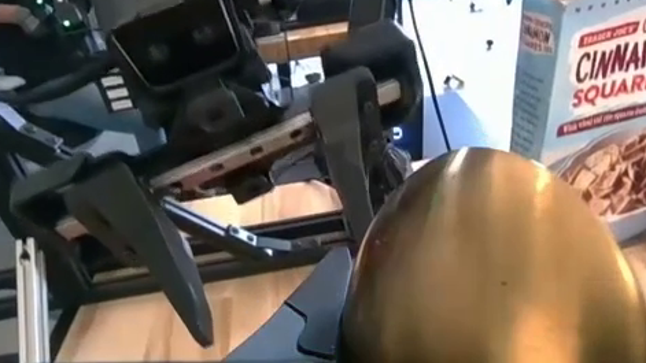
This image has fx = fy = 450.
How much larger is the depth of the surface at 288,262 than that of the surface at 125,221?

14.1in

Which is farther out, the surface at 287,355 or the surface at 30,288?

The surface at 30,288

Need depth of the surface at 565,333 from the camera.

1.9in

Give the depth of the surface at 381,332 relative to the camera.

2.4in

